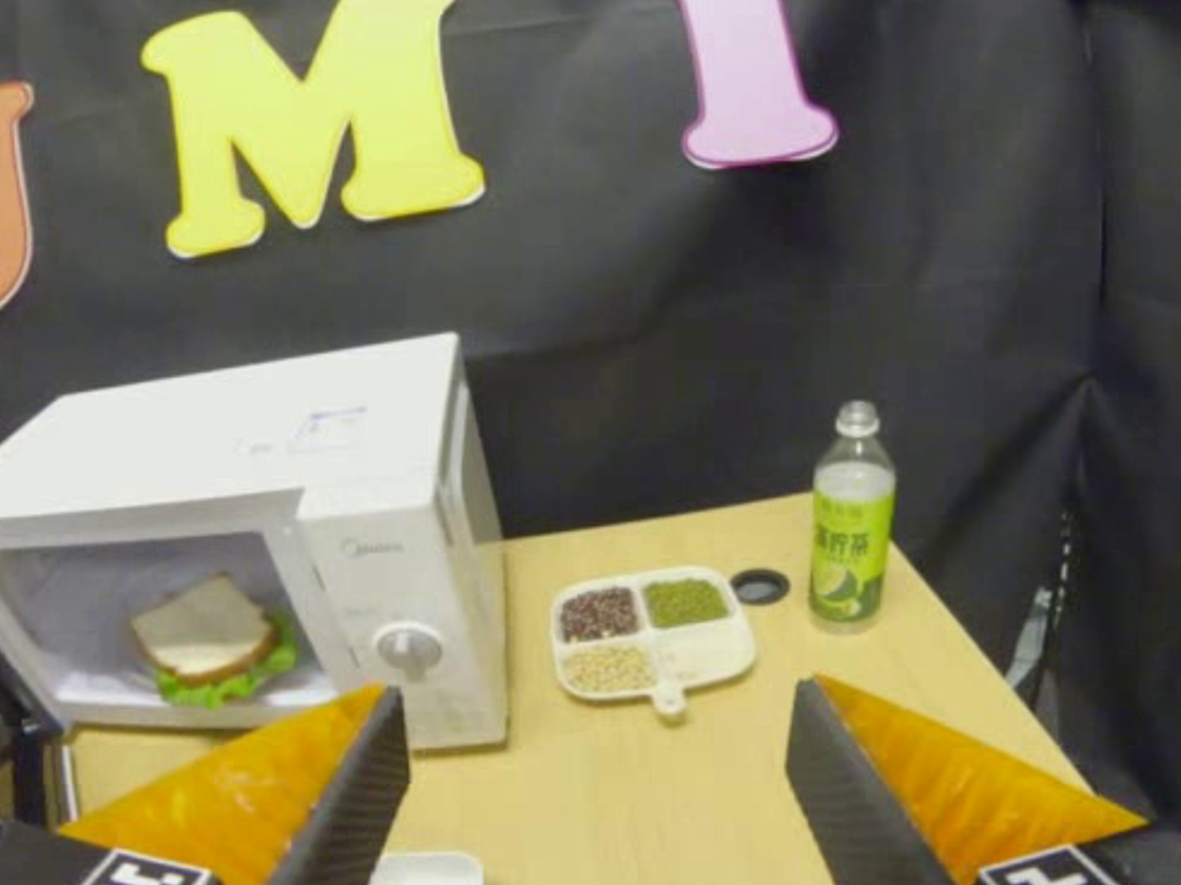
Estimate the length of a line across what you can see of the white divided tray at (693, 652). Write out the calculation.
Physical size ≈ 16.0 cm
Opposite edges: (553, 656), (752, 631)
Apparent size = √((752 - 553)² + (656 - 631)²) = 201 px
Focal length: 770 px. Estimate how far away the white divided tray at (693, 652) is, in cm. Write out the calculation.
Depth = focal length · physical size / apparent size = 770 · 16.0 / 201 = 61.3 cm
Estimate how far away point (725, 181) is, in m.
0.757
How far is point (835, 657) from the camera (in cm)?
53.5
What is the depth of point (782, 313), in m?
0.809
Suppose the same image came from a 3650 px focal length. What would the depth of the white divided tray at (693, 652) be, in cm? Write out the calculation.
Depth = focal length · physical size / apparent size = 3650 · 16.0 / 201 = 290.5 cm
